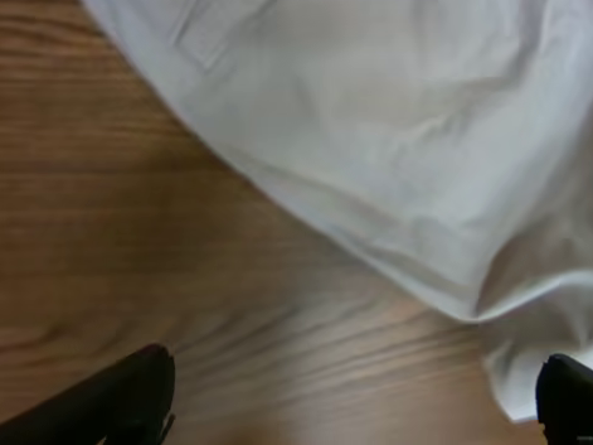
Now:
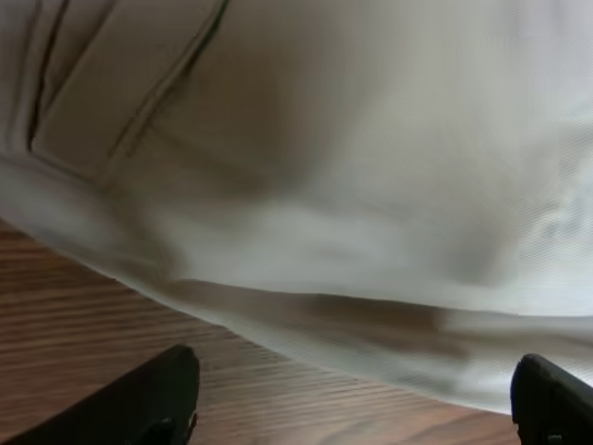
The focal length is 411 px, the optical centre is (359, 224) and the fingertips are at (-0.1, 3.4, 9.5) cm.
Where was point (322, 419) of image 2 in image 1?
[342, 294]
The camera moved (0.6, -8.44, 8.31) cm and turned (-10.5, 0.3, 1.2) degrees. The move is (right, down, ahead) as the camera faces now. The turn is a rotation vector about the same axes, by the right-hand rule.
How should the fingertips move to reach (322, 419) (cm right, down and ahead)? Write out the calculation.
Match in image 1: (342, 294)
Lens distortion: small
With the camera's turn undone = (342, 294) rotated by (10.5, -0.3, -1.2) degrees = (341, 218)
Parallax in y = 218 - 419 = -201 px
Pixels from centre = 218 - 224 = -6 px
Depth = (focal length * move down - pixels from centre * move ahead) / parallax = (411 * (-8.44) - (-6) * 8.31) / (-201) = (-3468.84 - (-49.86)) / (-201) = -3418.98 / (-201) = 17.0 cm
Right of the camera = (x - centre x) * depth / focal length = (322 - 359) * 17.0 / 411 = -1.5 cm
Down from the camera = (y - centre y) * depth / focal length = (419 - 224) * 17.0 / 411 = 8.1 cm
From the fingertips = (right, down, depth) - fingertips = (-1.5, 8.1, 17.0) - (-0.1, 3.4, 9.5) = (-1.4, 4.7, 7.5) cm
Would closing now pinch that exact spot? no
